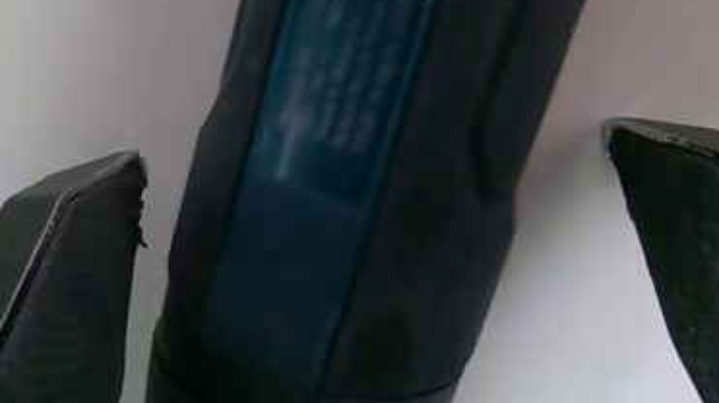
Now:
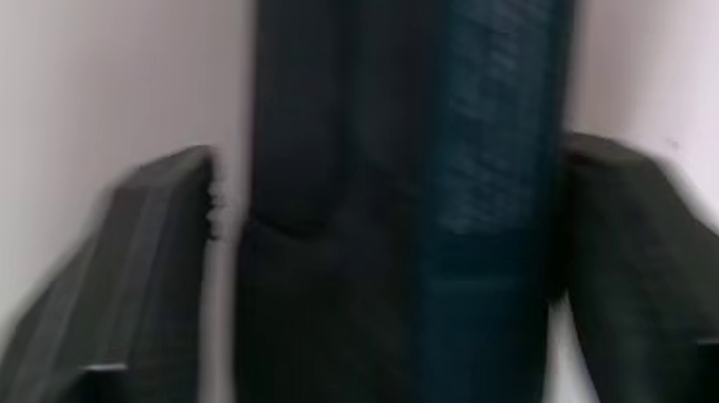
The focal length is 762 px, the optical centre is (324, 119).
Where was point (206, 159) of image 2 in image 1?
on the gripper
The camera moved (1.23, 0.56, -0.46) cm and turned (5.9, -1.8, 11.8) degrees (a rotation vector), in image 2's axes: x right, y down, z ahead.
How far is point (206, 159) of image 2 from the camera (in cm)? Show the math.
Same point in image 1: it moves with the camera, so can't triangulate
Depth by eye ~ 9.2 cm
